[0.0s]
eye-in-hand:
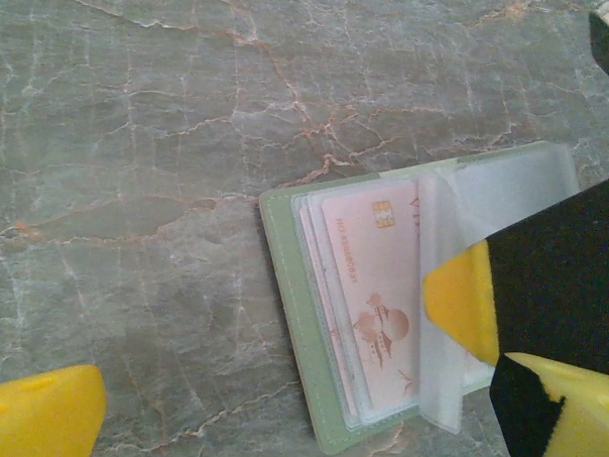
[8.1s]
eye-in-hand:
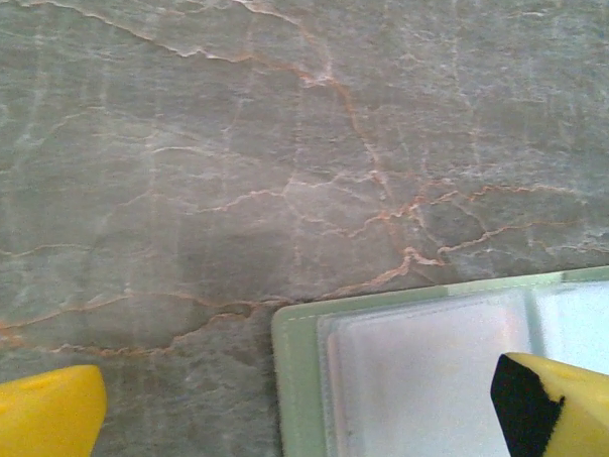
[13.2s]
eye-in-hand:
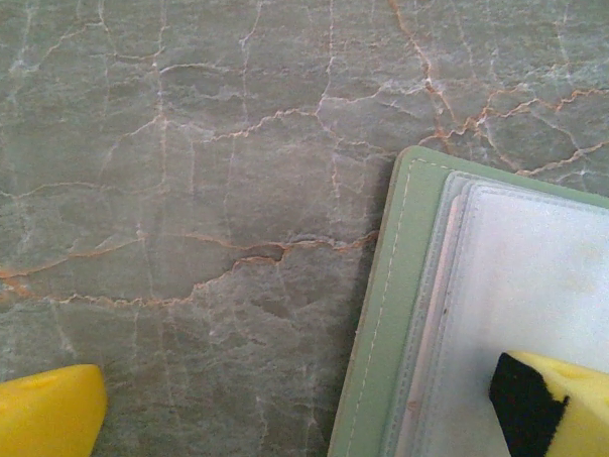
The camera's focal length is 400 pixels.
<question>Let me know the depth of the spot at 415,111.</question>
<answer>0.106 meters</answer>
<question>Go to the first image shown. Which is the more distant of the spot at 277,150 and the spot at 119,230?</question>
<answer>the spot at 277,150</answer>
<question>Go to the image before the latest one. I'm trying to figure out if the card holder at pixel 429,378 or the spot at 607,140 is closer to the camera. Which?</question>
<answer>the card holder at pixel 429,378</answer>
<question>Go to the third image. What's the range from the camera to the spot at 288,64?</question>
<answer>0.105 meters</answer>
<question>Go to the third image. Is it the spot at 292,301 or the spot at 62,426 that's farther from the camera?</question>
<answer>the spot at 292,301</answer>
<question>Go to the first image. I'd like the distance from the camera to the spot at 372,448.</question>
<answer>0.162 meters</answer>
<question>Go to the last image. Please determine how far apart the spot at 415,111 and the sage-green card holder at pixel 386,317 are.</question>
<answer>0.055 meters</answer>
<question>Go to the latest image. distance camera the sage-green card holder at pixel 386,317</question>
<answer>0.101 meters</answer>
